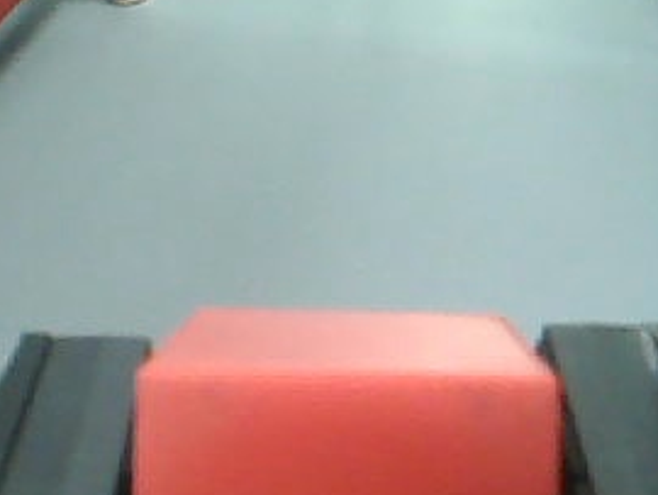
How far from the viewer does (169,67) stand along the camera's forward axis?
1.86 meters

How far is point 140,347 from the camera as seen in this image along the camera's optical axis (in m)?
0.10

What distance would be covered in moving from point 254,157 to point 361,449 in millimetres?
1605

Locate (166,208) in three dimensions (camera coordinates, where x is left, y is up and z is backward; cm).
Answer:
(21.9, 5.4, -163.4)

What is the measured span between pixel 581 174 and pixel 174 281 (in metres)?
0.55

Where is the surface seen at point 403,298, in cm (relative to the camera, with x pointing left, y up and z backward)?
(-9.0, -6.0, -147.3)

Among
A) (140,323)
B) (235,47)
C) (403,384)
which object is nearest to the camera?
(403,384)

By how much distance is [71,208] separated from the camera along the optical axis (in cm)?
165.2

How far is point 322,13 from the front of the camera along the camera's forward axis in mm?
1930

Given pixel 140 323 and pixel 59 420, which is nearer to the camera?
pixel 59 420

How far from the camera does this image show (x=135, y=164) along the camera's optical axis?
1.71 m

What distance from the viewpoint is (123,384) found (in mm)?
100

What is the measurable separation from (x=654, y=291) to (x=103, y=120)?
0.83m

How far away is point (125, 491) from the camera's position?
0.301ft

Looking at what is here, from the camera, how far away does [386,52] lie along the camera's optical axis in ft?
6.03

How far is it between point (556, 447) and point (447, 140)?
1.60 meters

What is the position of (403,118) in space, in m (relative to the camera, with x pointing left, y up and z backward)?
(-0.108, 0.186, -1.722)

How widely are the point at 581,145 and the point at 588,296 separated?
0.905 ft

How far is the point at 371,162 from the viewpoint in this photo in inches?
65.43

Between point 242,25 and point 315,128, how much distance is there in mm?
300

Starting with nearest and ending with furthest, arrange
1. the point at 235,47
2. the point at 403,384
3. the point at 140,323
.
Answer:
1. the point at 403,384
2. the point at 140,323
3. the point at 235,47

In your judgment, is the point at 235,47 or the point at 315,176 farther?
the point at 235,47
